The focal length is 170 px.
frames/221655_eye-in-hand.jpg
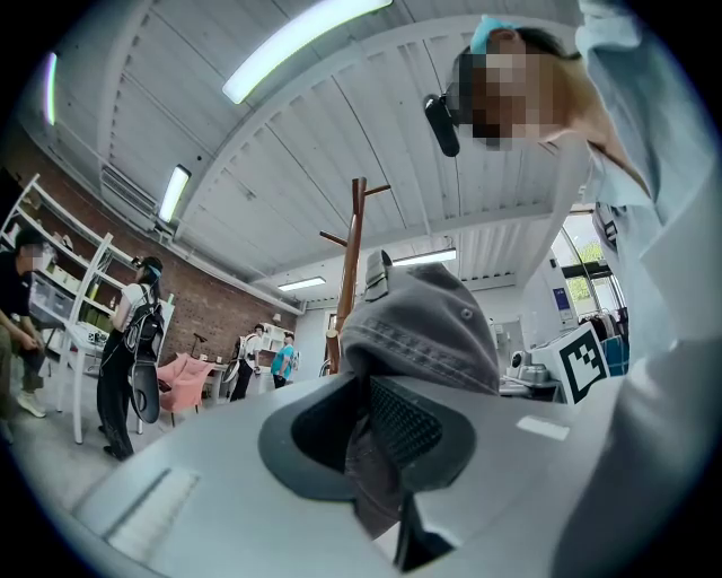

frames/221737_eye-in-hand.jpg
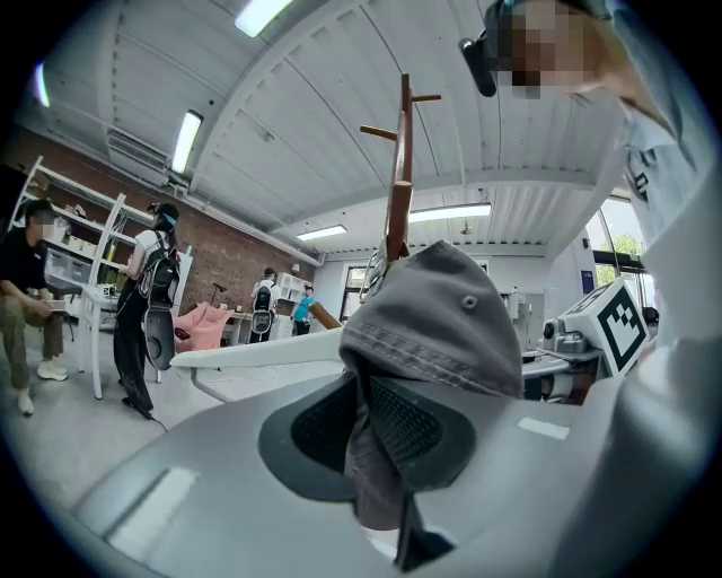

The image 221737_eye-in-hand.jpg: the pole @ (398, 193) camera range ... 0.13 m
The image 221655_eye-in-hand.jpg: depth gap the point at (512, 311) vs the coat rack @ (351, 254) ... 2.37 m
